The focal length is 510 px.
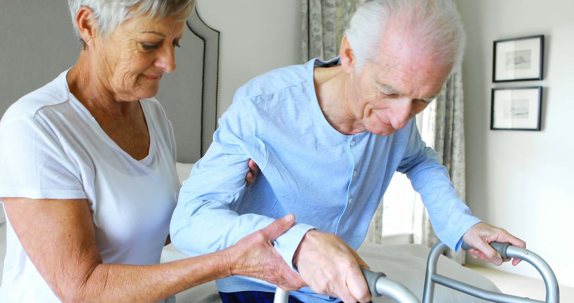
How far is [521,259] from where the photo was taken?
4.23 ft

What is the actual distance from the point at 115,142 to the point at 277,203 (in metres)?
0.44

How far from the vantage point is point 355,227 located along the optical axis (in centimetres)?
140

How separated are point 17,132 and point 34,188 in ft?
0.42

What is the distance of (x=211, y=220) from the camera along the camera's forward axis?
1034 mm

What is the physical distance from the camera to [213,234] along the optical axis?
1.02m

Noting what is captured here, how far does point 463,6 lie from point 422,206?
209cm

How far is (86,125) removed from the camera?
1.21 m

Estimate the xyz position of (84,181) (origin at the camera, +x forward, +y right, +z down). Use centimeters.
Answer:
(112, -45, 7)

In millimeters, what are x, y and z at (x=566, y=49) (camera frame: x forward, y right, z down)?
(4371, 2416, -880)

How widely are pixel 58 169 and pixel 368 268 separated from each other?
68 cm

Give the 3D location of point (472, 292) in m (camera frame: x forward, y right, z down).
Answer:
(1.46, 0.53, 0.41)

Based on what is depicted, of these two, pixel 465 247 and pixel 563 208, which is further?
pixel 563 208

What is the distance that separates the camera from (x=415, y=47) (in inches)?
39.8

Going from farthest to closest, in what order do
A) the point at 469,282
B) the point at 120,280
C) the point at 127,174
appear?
the point at 469,282, the point at 127,174, the point at 120,280

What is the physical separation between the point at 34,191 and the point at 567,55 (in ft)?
14.9

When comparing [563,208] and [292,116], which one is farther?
[563,208]

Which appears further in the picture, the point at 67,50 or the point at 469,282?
the point at 67,50

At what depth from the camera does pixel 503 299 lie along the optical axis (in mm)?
1389

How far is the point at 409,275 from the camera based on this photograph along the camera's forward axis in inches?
80.0

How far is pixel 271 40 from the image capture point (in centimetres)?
386

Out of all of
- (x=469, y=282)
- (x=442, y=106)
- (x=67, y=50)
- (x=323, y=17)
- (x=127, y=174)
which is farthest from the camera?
(x=442, y=106)

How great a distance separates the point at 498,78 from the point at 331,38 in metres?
1.83
